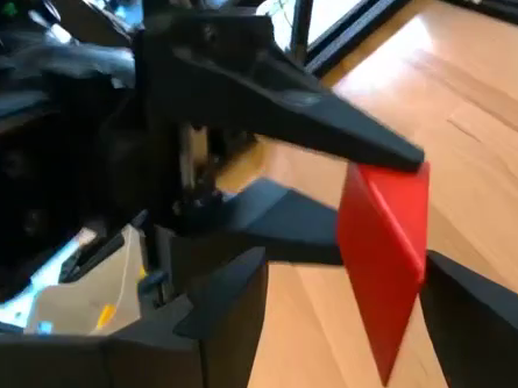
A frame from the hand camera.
To line the gripper up with the red block, it should move 0.009 m right and 0.015 m up.
